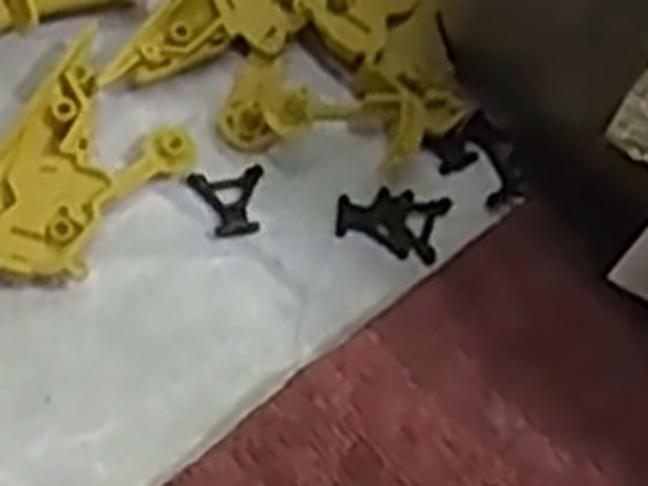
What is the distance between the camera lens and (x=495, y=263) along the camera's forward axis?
39.0cm

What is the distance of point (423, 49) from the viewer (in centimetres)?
42.0

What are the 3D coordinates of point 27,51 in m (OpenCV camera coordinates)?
(-0.083, -0.054, 0.407)

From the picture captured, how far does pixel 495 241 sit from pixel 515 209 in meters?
0.013

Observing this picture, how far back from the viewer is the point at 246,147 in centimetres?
40.3

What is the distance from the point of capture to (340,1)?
0.418 meters

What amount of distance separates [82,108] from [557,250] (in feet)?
0.437

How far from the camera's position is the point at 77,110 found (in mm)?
390

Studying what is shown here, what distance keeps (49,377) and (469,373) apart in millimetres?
108

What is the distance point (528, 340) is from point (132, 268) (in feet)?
0.347

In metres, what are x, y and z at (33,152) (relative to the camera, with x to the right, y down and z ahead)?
(-0.077, -0.024, 0.383)

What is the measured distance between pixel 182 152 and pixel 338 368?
78 millimetres

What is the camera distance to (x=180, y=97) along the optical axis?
409 mm

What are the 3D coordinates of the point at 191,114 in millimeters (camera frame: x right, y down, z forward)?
(-37, -36, 408)

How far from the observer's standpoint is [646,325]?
39.1 cm

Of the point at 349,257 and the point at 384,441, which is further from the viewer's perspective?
the point at 349,257

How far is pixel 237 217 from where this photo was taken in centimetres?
39.4

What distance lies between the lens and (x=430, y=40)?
1.382 feet
